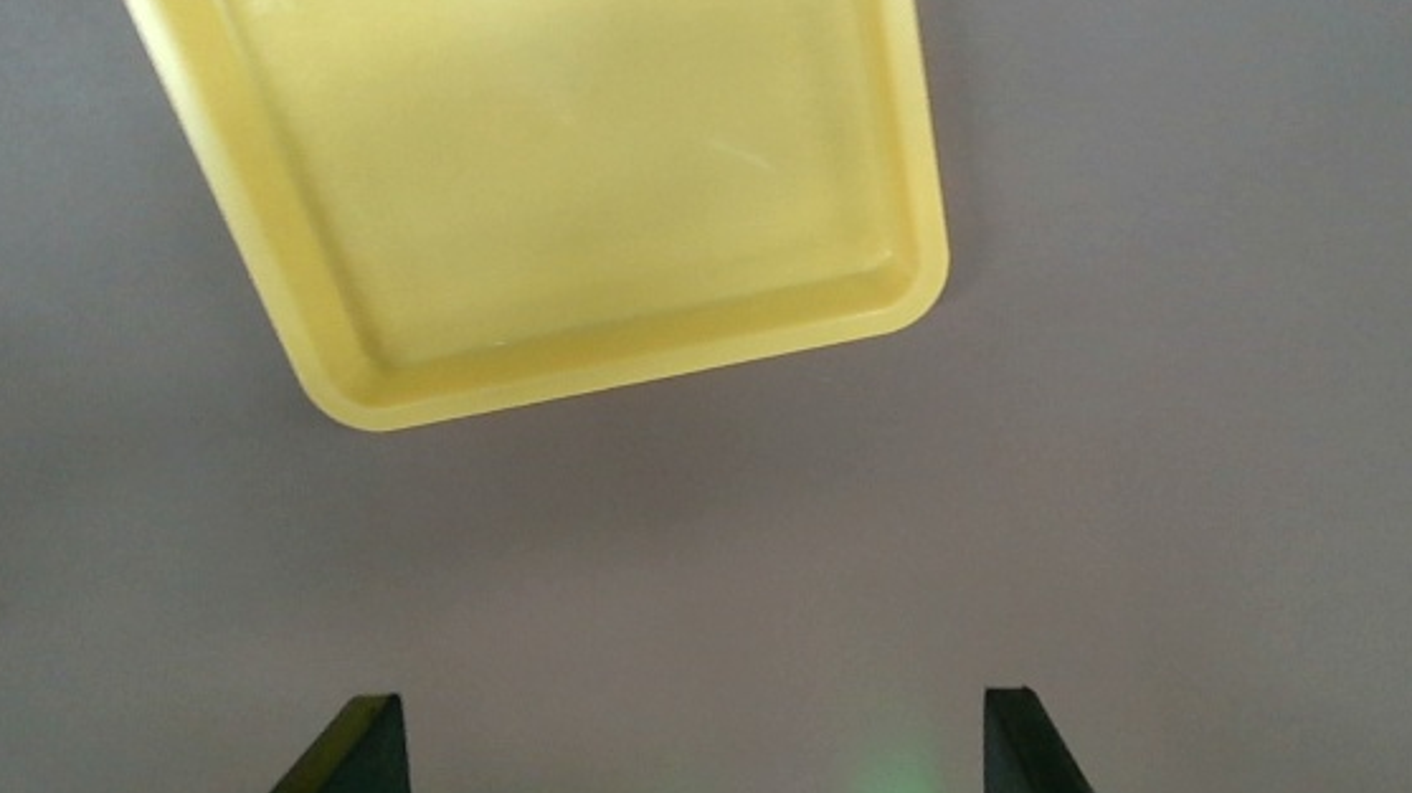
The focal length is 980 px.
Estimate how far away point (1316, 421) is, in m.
0.54
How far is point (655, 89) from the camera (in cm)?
46.5
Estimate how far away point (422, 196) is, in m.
0.49
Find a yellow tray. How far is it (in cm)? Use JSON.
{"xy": [541, 72], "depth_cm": 46.2}
